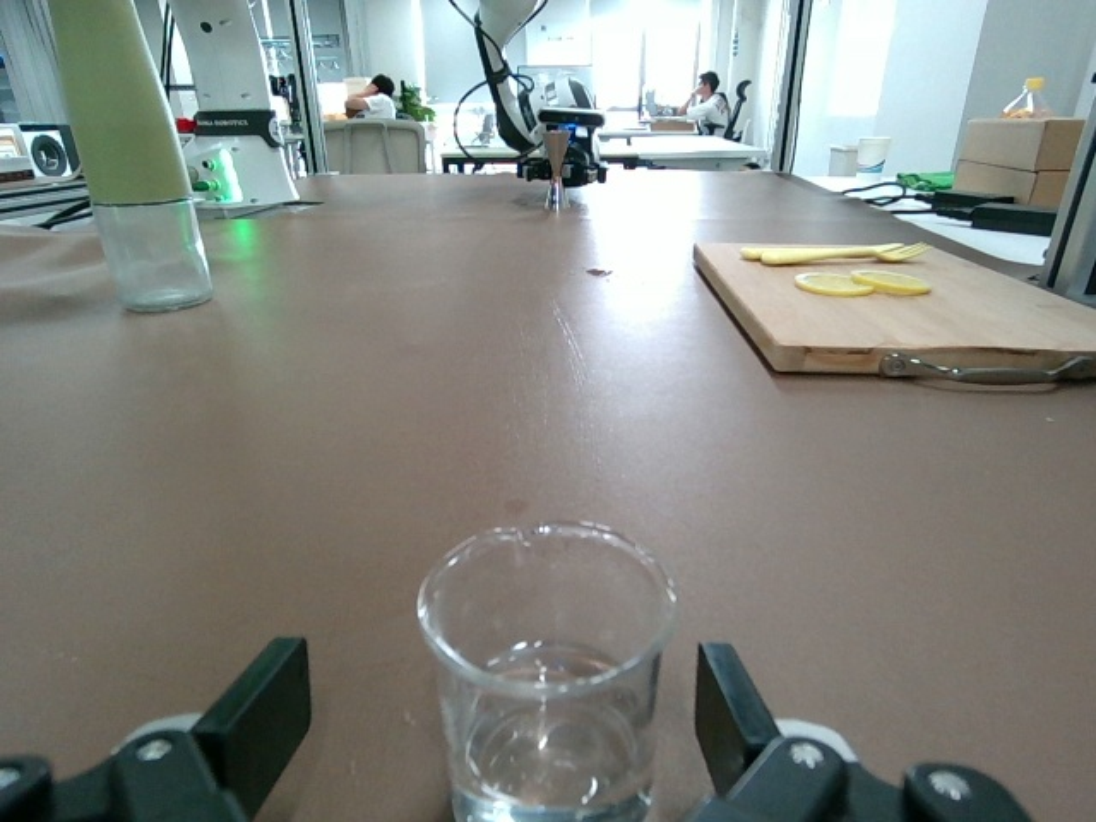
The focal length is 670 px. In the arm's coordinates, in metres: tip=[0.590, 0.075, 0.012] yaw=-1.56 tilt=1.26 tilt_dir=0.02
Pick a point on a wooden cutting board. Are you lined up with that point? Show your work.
Wooden cutting board: at (983, 317)
Spot straight below the gripper: (510, 689)
Offset right in the image ≈ 0.299 m
Offset up in the image ≈ 0.295 m
Image right, in the arm's axes = (cos(yaw), sin(yaw)) = (cos(-1.56), sin(-1.56)) = (0.011, -1.000)
Image up, in the arm's axes = (-sin(yaw), cos(yaw)) = (1.000, 0.011)
Move = offset right · image right + offset up · image up = 0.299 · (0.011, -1.000) + 0.295 · (1.000, 0.011) = (0.298, -0.296) m
Target = tip + move = (0.590, 0.075) + (0.298, -0.296) = (0.888, -0.221) m
Distance to move = √(0.298² + (-0.296)²) = 0.420 m
Lined up (within 0.02 m)? 0.420 ≥ 0.02, so no
